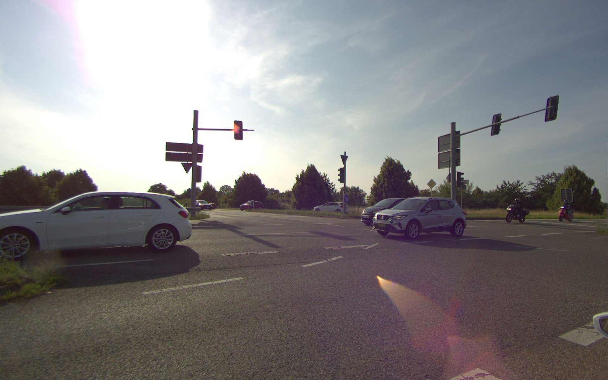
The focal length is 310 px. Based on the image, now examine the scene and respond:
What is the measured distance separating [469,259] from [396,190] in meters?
35.0

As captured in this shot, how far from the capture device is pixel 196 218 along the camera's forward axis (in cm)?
805

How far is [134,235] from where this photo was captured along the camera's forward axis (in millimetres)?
7362

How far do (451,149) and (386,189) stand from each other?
17.1 meters

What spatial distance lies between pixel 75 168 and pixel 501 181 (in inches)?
3173

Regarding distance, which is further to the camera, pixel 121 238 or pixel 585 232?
pixel 585 232

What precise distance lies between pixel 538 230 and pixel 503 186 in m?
59.9

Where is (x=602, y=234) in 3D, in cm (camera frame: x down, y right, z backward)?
(179, 1293, -1360)

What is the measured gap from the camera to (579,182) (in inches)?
1882

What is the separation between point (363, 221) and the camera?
57.1 feet

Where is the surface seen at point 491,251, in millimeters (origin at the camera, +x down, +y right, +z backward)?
(1601, 5245, -8804)

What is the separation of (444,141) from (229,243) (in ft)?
73.1

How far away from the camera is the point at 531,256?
26.5 ft

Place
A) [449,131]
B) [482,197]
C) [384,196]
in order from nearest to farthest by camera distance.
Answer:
1. [449,131]
2. [384,196]
3. [482,197]

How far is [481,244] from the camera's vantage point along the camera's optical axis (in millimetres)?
10106

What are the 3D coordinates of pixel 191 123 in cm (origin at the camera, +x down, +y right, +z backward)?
(-467, -808, -2195)

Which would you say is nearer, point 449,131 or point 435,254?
point 435,254

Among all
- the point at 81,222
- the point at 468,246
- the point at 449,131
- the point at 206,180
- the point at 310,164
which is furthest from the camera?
the point at 206,180

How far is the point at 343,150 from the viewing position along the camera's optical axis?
2347 cm

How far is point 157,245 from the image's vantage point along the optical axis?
824cm

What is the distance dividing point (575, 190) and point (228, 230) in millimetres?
57594

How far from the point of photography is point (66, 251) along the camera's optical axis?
6.66 meters

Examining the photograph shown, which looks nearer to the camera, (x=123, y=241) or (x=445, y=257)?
(x=123, y=241)
